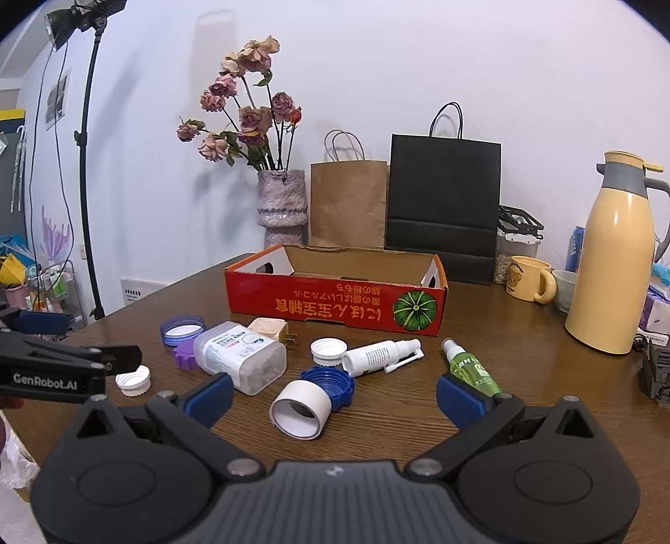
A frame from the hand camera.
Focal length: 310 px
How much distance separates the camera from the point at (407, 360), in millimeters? Roughly 347 mm.
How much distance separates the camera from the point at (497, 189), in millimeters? Roughly 579 mm.
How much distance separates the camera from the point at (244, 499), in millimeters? Roughly 45 mm.
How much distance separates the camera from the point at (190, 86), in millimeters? Roughly 802 mm.
